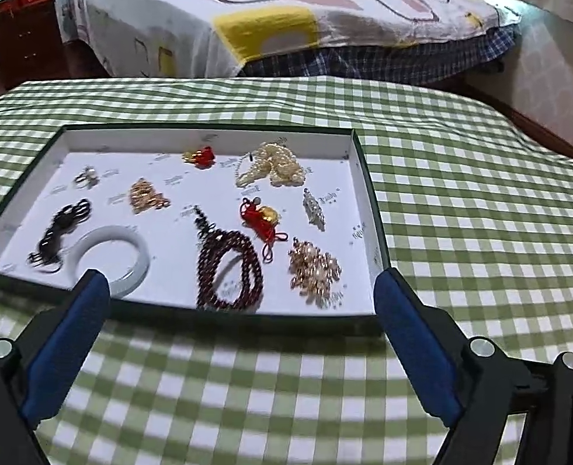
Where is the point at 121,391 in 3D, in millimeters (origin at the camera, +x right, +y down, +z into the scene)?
(-102, 108, 200)

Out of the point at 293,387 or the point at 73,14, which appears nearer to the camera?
the point at 293,387

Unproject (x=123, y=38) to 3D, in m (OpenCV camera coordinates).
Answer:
(-0.489, -0.581, 0.897)

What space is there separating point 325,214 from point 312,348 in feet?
0.410

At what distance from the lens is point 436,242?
0.998 ft

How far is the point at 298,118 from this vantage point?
413mm

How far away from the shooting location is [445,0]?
101.1 cm

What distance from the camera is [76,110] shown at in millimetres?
427

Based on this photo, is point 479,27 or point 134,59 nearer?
point 134,59

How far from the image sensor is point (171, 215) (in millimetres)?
306

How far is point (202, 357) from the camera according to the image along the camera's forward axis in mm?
225

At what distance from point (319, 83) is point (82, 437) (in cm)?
54.0

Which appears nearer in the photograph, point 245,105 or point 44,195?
point 44,195

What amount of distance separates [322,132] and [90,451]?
0.340 m

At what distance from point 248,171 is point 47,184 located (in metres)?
0.218

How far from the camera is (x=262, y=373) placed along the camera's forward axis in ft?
0.724

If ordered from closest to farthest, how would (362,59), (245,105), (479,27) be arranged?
(245,105) < (362,59) < (479,27)

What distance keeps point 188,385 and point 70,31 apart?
99.15 inches

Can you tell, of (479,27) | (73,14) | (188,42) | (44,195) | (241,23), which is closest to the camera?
(44,195)

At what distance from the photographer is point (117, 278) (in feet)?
0.843

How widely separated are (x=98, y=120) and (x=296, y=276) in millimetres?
342

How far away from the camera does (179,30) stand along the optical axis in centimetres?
60.8

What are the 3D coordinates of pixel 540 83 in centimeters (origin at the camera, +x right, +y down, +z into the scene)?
(119.0, -60.5, 123.9)
